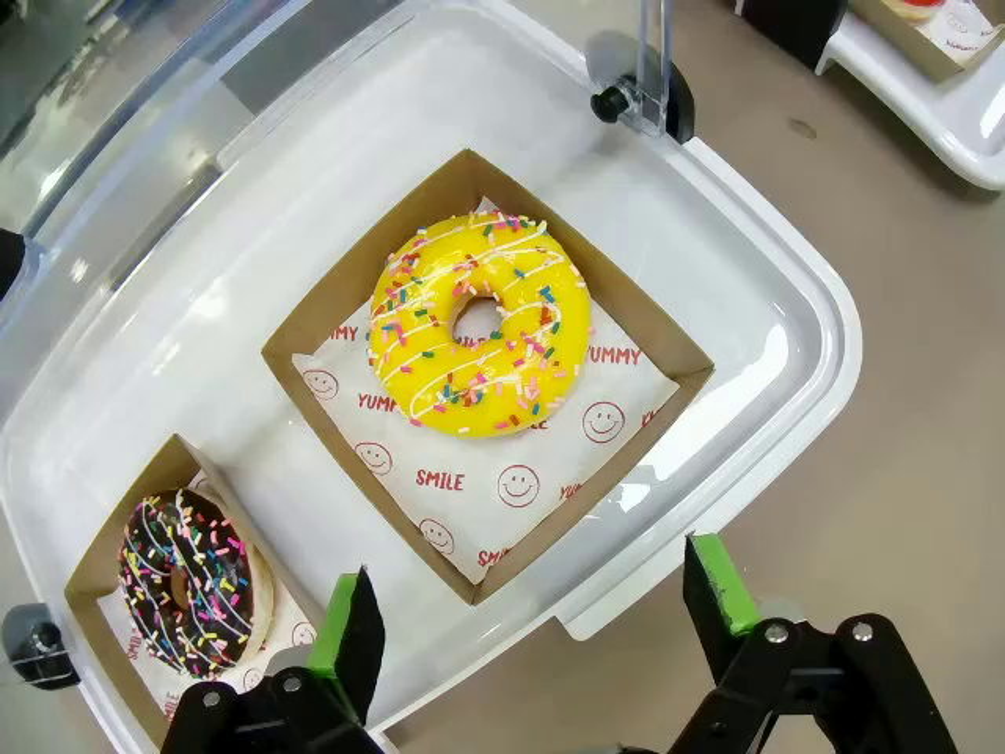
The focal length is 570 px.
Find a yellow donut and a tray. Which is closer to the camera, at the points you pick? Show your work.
Yellow donut: pixel (500, 385), depth: about 21.2 cm
Tray: pixel (159, 360), depth: about 28.2 cm
Compare the depths: 21.2 < 28.2
Closer: yellow donut
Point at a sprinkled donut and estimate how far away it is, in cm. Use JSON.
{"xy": [179, 538], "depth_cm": 22.3}
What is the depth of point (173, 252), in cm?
28.9
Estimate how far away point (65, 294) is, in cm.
26.6
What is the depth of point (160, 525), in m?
0.227
